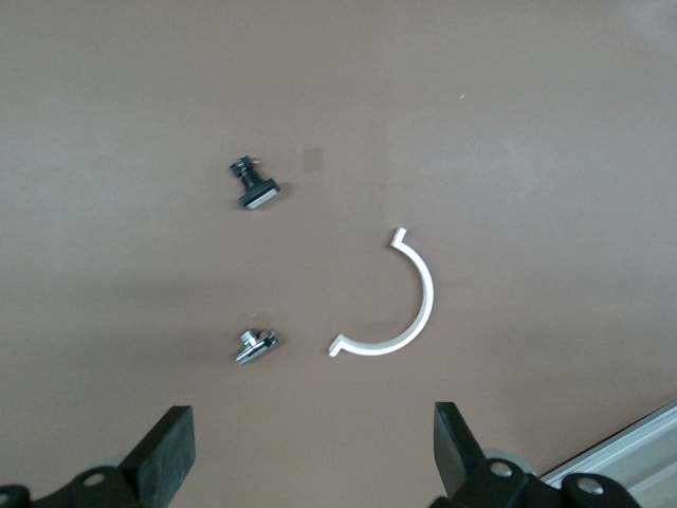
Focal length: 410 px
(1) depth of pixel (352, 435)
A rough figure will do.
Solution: 59 cm.
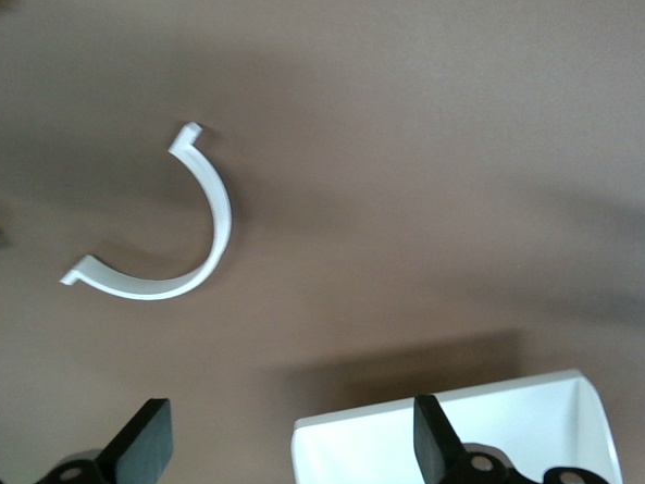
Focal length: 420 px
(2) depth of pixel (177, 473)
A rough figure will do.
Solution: 54 cm.
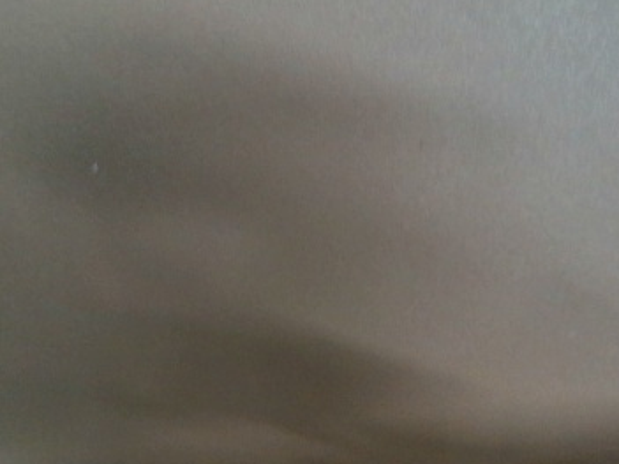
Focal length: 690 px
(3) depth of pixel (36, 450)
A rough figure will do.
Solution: 24 cm.
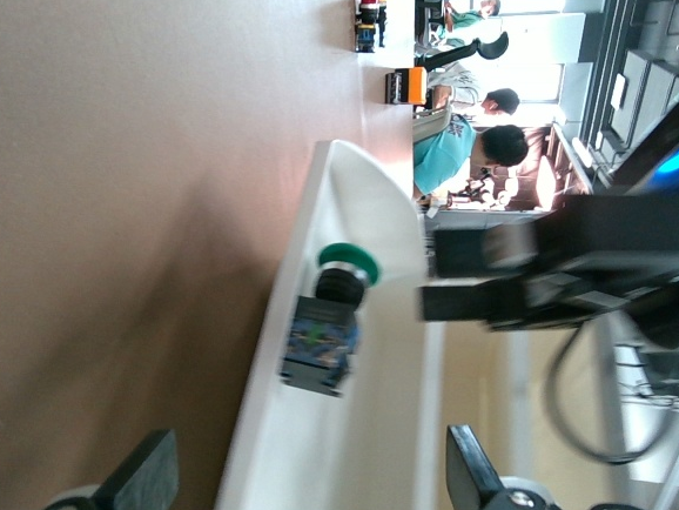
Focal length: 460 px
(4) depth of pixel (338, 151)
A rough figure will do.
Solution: 32 cm.
